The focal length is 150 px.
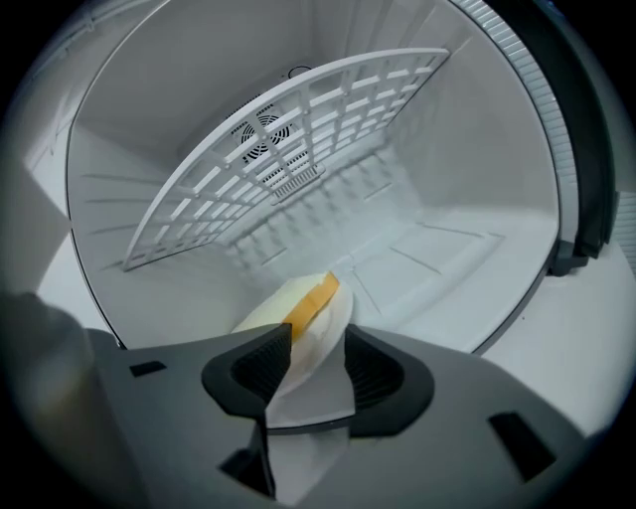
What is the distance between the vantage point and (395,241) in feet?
0.706

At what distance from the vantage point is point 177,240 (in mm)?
131

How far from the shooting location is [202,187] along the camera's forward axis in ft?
0.307

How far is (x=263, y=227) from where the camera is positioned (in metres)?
0.245

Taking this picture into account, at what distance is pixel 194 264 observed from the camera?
0.177 meters

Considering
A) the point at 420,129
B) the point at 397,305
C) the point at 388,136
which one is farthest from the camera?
the point at 388,136

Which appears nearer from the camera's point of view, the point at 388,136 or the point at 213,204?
the point at 213,204

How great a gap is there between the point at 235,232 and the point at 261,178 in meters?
0.135

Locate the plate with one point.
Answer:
[336,316]

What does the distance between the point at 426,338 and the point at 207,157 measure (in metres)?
0.179

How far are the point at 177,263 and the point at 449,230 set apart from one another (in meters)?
0.342

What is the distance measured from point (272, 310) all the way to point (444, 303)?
0.161 metres

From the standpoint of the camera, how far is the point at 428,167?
168 mm

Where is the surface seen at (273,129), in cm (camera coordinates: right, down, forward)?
(-3.1, -8.6, 8.6)

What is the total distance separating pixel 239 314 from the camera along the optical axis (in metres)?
0.206

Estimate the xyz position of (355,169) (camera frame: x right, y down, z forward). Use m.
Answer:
(0.061, -0.136, 0.224)

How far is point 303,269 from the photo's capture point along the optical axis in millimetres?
261

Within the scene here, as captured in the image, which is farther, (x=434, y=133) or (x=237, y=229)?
(x=237, y=229)
